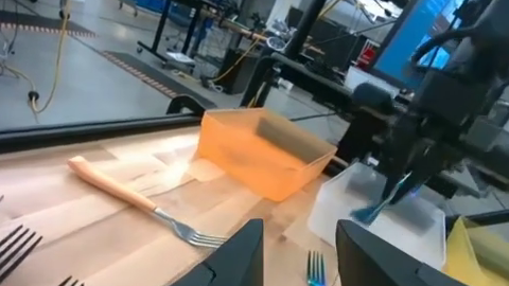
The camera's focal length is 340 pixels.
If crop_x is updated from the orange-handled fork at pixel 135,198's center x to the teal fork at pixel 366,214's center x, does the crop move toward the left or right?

right

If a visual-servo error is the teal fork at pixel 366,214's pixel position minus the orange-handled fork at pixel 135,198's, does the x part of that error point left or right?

right

